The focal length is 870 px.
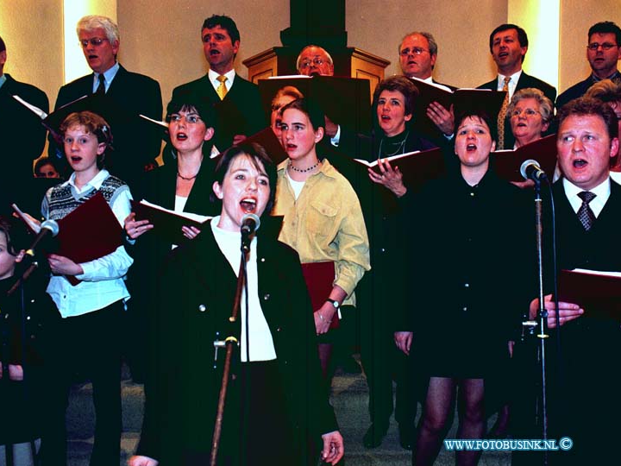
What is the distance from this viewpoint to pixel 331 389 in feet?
14.9

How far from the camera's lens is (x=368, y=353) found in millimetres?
4326

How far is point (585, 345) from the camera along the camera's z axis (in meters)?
2.99

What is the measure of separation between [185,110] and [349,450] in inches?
72.4

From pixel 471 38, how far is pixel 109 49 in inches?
193

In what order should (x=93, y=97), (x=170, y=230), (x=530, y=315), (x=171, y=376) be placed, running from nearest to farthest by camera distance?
(x=171, y=376) → (x=530, y=315) → (x=170, y=230) → (x=93, y=97)

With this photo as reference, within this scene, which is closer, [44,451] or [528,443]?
[528,443]

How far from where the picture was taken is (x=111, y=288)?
3.88 meters

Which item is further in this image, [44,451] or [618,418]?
[44,451]

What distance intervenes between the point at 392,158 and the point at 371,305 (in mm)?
868

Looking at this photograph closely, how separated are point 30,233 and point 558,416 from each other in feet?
7.11

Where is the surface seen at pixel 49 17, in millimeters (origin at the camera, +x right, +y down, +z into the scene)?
(-2247, -1853, 7446)

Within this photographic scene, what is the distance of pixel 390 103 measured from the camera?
457 cm

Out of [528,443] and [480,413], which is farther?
[480,413]

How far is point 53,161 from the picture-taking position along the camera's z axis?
529 cm

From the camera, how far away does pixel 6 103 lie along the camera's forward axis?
5104 millimetres

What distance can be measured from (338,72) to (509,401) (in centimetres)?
460

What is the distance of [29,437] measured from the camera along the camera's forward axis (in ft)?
11.2

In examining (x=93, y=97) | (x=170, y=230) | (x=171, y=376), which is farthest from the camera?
(x=93, y=97)

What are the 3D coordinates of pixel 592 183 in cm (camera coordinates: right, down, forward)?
(101, -18, 311)

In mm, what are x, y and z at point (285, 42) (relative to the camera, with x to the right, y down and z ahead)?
(-230, -1716, 7811)

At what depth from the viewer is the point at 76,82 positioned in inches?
211

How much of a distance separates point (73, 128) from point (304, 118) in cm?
109
